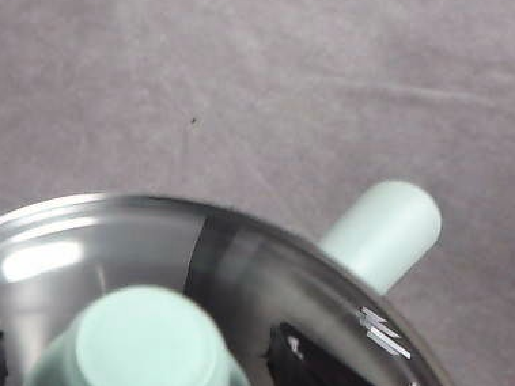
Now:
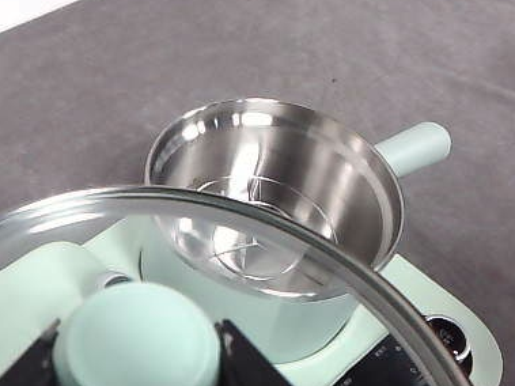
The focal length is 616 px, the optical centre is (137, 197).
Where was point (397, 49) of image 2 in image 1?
[264, 61]
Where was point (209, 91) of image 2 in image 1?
[14, 175]
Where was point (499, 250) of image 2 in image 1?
[507, 341]
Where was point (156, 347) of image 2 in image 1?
moved
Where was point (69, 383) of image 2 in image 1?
moved
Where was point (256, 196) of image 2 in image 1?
out of view
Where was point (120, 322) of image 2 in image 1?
moved
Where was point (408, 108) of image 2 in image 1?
[303, 139]
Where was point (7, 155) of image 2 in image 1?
out of view
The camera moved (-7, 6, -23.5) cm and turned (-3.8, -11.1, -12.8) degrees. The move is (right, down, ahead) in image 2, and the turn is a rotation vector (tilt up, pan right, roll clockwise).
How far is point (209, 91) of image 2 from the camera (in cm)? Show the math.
Match in image 1: (14, 175)
Lens distortion: small
Corrected for the turn = (14, 175) rotated by (3.8, 11.1, 12.8) degrees = (146, 122)
Shift in x = 146 − 209 = -63 px
Pixels from centre = 146 − 137 = 9 px
Depth = (focal length × move right − pixels from centre × move ahead) / shift = (616 × (-7) − 9 × (-23.5)) / (-63) = (-4312 − (-211.5)) / (-63) = -4100.5 / (-63) = 65.1 cm
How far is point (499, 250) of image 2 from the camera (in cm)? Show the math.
Match in image 1: (507, 341)
Lens distortion: small
Corrected for the turn = (507, 341) rotated by (3.8, 11.1, 12.8) degrees = (638, 418)
Shift in y = 418 − 250 = 168 px
Pixels from centre = 418 − 197 = 221 px
Depth = (focal length × move down − pixels from centre × move ahead) / shift = (616 × 6 − 221 × (-23.5)) / 168 = (3696 − (-5193.5)) / 168 = 8889.5 / 168 = 52.9 cm
